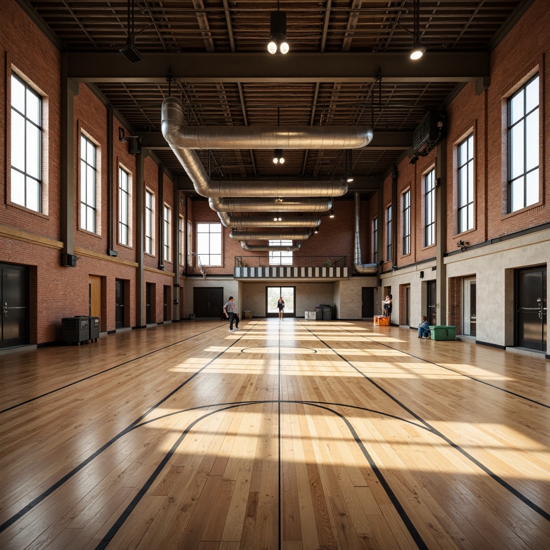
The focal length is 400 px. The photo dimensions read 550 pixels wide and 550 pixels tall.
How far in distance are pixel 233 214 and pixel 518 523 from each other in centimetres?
2776

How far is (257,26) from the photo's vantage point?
36.3ft

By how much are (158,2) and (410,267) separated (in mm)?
15224

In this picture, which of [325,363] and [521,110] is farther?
[521,110]

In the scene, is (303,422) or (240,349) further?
(240,349)

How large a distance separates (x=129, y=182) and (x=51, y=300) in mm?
7947

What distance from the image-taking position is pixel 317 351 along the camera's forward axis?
37.2 ft

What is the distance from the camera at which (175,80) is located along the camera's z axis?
12.2m

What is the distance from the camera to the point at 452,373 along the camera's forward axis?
7949 mm

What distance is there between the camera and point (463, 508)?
2795 millimetres

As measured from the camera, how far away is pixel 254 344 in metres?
13.1

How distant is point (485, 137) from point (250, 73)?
7499 mm

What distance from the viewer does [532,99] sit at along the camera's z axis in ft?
34.7

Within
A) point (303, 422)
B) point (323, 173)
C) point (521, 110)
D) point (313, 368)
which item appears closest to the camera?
point (303, 422)

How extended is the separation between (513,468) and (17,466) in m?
4.24

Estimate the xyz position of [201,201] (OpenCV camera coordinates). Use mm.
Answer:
(-5440, -5440, 29828)

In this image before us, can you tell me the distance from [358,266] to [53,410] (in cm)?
2332

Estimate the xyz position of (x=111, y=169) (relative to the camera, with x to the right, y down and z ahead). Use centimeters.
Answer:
(-634, -407, 1570)

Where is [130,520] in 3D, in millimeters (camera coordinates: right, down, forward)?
(-938, 1592, 2623)

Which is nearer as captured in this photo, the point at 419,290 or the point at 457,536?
the point at 457,536

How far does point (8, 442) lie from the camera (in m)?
4.00

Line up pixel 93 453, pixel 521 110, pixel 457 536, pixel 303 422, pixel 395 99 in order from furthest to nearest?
pixel 395 99
pixel 521 110
pixel 303 422
pixel 93 453
pixel 457 536

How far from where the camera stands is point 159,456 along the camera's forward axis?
3695mm
